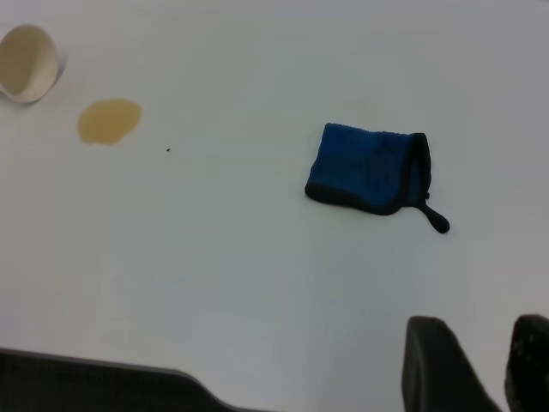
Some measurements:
[request] What width must the gripper clear to close on the tea stain at (109, 119) (centimeters)? Number only.
[reply] 7.0
